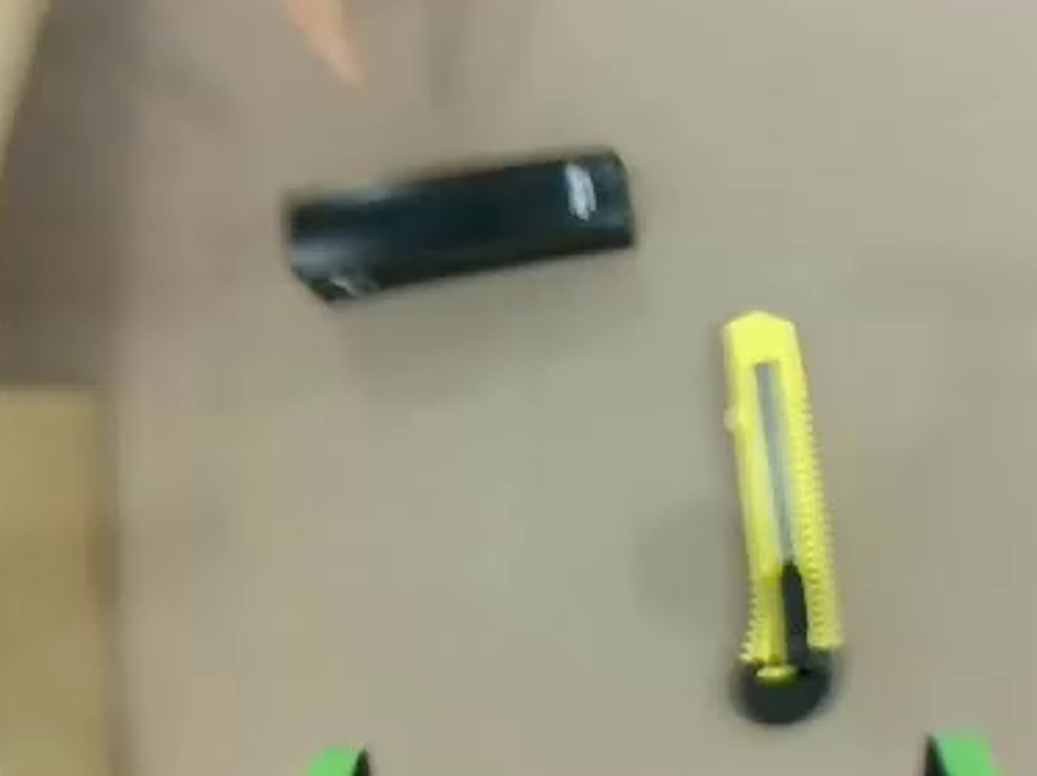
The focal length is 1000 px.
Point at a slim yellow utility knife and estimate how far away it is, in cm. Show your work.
Location: (791, 633)
Edges: (777, 316), (790, 720)
Size in the image = √((790 - 777)² + (720 - 316)²) = 404 px
Actual size ≈ 14.6 cm
Depth = focal length × actual size / size in the image = 1000 × 14.6 / 404 = 36.1 cm
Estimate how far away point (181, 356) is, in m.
0.37
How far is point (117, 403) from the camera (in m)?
0.37
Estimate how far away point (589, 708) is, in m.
0.37
